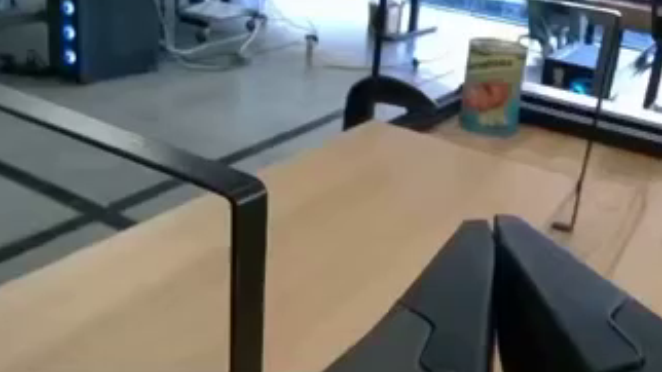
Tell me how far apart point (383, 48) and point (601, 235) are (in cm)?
375.4

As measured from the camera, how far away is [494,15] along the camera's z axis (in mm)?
4146

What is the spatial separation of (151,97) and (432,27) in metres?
2.006

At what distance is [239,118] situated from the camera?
2962 millimetres

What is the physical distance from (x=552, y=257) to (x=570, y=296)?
0.041ft

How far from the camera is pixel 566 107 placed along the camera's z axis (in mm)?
785

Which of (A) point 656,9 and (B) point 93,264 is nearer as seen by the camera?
(B) point 93,264

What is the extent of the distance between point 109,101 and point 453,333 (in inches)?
123.64

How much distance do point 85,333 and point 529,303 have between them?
0.925 ft

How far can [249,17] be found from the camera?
4.103 metres

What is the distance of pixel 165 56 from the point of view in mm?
3730

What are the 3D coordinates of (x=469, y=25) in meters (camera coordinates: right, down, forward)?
(0.916, -1.056, 4.246)

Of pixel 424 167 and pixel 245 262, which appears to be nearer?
pixel 245 262

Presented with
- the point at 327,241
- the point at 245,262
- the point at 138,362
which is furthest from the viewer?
the point at 327,241

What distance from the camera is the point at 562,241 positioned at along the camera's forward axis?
1.679 ft

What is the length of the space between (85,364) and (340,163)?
0.259 m

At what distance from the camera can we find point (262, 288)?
166mm

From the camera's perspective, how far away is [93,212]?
2.249 metres

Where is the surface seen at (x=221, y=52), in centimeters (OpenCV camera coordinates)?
(-61.9, -77.7, 392.2)

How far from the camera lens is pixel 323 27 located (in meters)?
4.442

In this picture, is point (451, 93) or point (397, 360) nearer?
point (397, 360)

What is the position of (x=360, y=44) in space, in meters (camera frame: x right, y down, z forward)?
(0.204, -0.929, 4.318)

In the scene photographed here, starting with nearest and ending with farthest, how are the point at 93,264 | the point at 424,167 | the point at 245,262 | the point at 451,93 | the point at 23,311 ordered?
the point at 245,262, the point at 23,311, the point at 93,264, the point at 424,167, the point at 451,93
